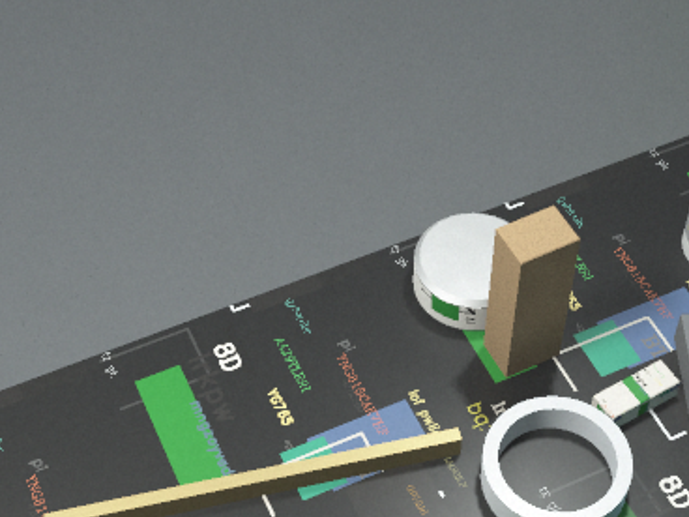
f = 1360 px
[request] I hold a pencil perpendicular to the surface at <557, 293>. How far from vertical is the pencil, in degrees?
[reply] 90 degrees
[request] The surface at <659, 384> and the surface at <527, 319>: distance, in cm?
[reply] 10.4 centimetres
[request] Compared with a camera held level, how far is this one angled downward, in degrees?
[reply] 51 degrees
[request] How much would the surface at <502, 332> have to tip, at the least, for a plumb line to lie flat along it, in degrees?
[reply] 1 degree
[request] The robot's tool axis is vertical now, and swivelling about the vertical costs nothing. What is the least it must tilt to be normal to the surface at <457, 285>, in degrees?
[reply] 1 degree
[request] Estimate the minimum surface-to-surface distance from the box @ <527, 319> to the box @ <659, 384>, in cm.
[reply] 4.7 centimetres
